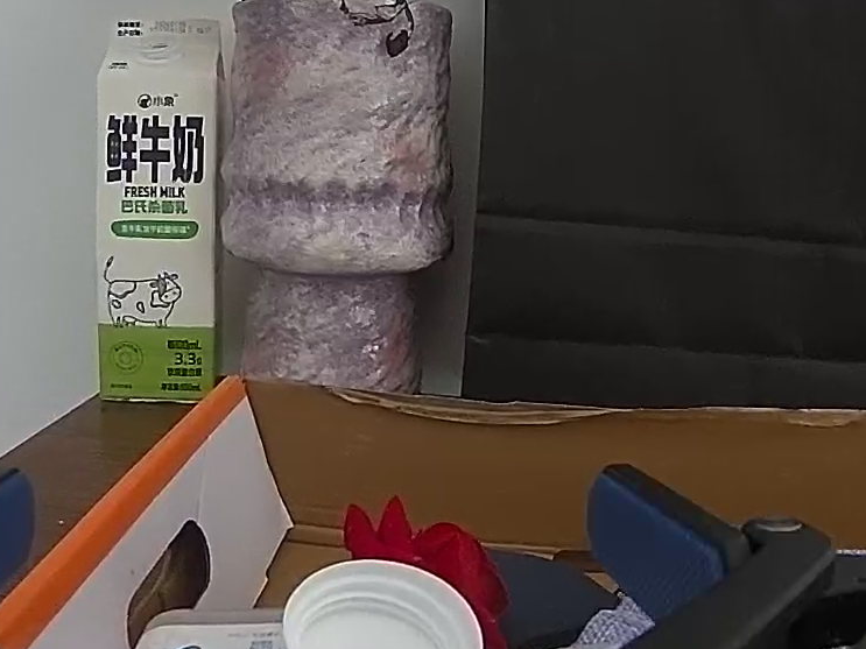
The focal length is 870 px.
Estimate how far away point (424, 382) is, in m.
0.56
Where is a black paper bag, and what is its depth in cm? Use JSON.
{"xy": [706, 145], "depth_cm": 41.5}
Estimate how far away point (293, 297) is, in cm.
48.0
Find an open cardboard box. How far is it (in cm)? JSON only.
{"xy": [555, 458], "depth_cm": 32.3}
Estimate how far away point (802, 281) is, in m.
0.41
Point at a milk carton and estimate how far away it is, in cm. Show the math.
Position in the image: (159, 214)
Opposite edges: (157, 400), (158, 21)
Span in pixels = √((158 - 157)² + (400 - 21)²) = 379 px
Physical span ≈ 23.0 cm
Depth = focal length · physical span / span in pixels = 870 · 23.0 / 379 = 52.8 cm
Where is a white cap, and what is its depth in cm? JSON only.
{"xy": [381, 637], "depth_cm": 16.4}
